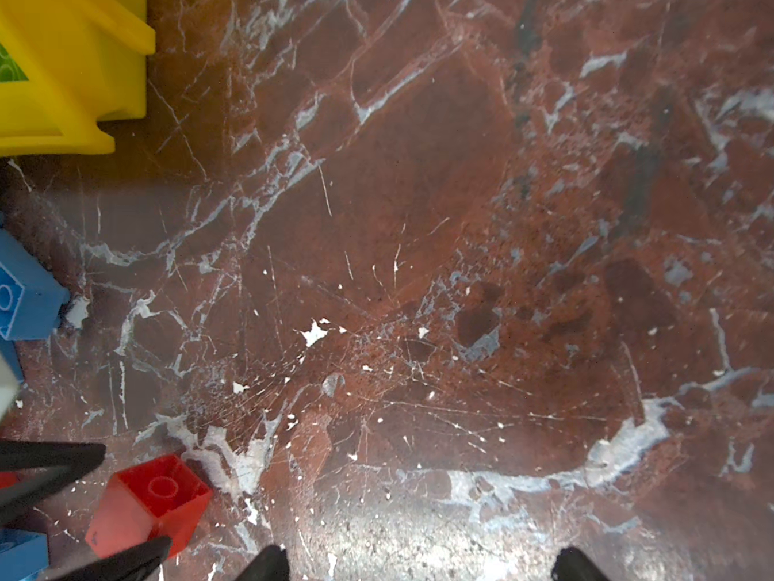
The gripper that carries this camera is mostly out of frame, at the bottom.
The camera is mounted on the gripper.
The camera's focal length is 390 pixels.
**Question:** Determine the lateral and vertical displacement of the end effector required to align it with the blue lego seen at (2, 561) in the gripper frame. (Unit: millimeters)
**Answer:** Go 239 mm left and 117 mm down.

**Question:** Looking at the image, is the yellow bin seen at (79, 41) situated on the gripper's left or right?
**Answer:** My answer: left.

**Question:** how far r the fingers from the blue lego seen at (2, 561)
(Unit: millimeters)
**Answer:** Around 279 mm, I'd say.

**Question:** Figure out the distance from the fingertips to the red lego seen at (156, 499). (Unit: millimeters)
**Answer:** Around 146 mm, I'd say.

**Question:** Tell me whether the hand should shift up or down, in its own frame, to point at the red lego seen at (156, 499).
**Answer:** Move down.

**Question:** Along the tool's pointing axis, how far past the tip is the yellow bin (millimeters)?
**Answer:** Approx. 135 mm.

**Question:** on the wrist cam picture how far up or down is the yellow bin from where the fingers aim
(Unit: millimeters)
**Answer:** Move 120 mm up.

